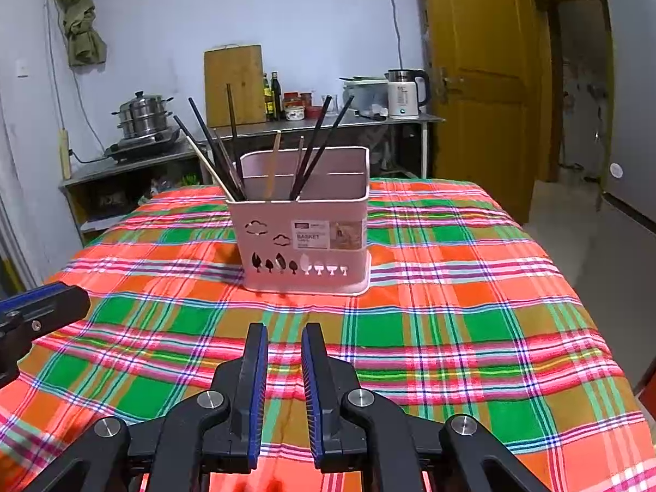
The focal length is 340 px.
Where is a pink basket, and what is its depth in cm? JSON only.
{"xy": [306, 246], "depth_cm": 34.8}
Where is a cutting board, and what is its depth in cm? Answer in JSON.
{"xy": [236, 67], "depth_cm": 158.8}
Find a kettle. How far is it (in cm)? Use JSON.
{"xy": [403, 101], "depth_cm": 135.5}
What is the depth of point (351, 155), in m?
0.376
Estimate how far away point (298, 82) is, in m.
1.687
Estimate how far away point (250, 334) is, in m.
0.113
